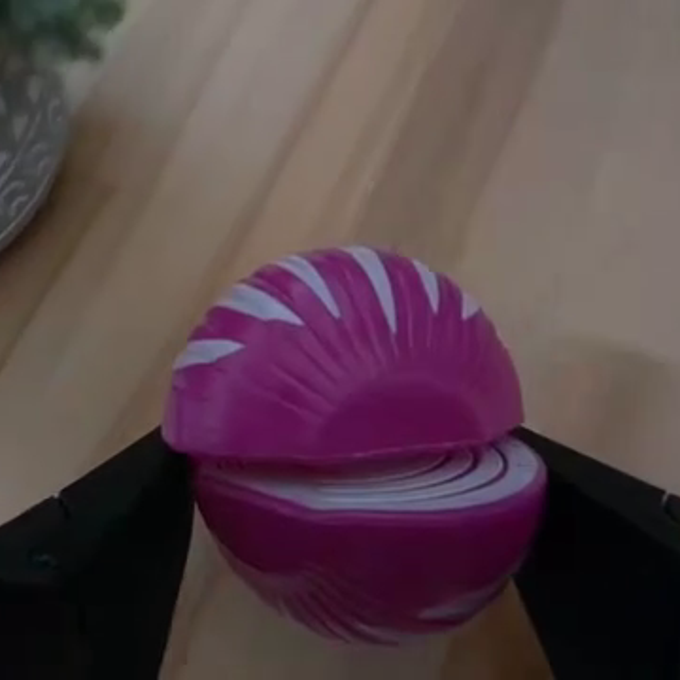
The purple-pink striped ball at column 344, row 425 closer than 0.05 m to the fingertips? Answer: yes
